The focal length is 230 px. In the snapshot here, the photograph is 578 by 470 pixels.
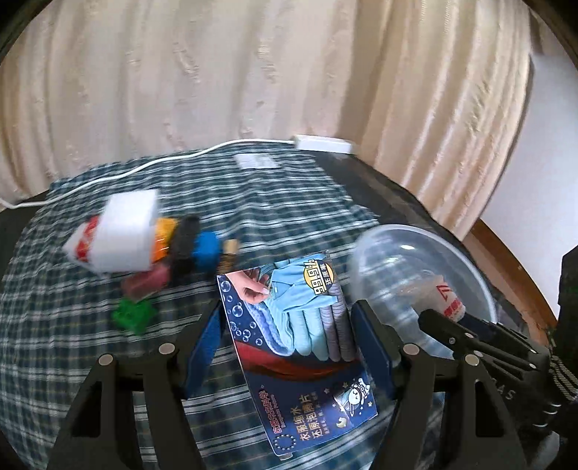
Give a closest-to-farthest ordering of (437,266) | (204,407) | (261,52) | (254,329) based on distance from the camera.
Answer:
(254,329) < (204,407) < (437,266) < (261,52)

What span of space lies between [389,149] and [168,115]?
60.6 centimetres

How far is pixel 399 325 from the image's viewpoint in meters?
0.21

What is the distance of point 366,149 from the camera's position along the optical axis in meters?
0.56

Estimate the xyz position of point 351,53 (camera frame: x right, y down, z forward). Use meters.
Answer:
(0.160, -0.465, 0.424)

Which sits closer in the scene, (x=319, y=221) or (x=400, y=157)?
(x=319, y=221)

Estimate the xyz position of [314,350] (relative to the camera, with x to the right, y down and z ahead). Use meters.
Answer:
(0.012, 0.053, 0.096)

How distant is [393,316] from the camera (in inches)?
8.76

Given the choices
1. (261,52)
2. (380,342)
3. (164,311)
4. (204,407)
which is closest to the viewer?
(380,342)

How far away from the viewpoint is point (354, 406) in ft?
0.28

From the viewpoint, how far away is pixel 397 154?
23.86 inches

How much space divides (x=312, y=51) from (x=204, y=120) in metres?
0.29

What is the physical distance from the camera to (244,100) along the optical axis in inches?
16.75

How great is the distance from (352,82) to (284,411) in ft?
2.14

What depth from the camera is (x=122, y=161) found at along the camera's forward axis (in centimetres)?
39.8

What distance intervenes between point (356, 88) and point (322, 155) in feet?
0.72

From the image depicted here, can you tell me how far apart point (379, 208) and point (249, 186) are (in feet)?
0.76

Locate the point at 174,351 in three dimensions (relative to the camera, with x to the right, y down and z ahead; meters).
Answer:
(-0.042, 0.042, 0.066)

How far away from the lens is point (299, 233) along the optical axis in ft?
0.99

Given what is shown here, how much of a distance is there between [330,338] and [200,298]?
15.4 cm

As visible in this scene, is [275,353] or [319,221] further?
[319,221]

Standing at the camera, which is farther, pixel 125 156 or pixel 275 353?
pixel 125 156

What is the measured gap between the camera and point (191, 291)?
0.21m
